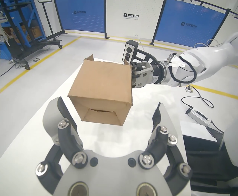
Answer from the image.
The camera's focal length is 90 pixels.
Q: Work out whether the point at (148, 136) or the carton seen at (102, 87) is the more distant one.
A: The point at (148, 136).
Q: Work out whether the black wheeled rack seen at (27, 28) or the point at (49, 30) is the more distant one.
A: The point at (49, 30).
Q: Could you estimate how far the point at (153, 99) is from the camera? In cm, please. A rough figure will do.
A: 45 centimetres.
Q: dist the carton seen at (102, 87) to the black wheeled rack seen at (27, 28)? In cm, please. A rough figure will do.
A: 284 centimetres.
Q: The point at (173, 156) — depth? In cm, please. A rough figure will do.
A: 7 centimetres.
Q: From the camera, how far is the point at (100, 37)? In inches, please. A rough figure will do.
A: 111 inches.
